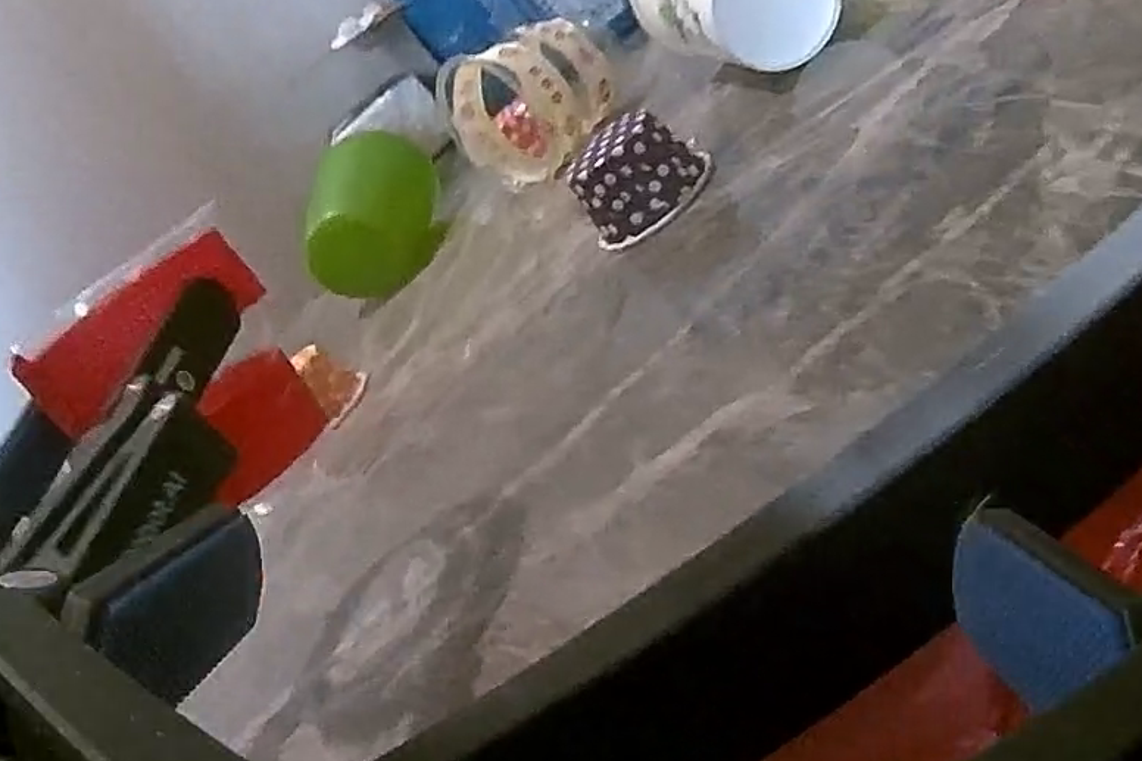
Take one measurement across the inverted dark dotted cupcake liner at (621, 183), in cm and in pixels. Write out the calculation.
Physical span: about 4.1 cm
Opposite edges: (583, 214), (679, 138)
Span in the image = sqrt((679 - 583)^2 + (214 - 138)^2) = 122 px
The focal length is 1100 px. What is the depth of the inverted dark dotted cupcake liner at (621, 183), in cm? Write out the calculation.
Depth = focal length * physical span / span in the image = 1100 * 4.1 / 122 = 37.0 cm
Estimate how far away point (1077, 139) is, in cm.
22.8
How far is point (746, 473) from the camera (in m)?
0.222
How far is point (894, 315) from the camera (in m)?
0.228
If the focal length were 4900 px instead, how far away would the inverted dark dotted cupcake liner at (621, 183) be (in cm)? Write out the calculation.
Depth = focal length * physical span / span in the image = 4900 * 4.1 / 122 = 164.7 cm
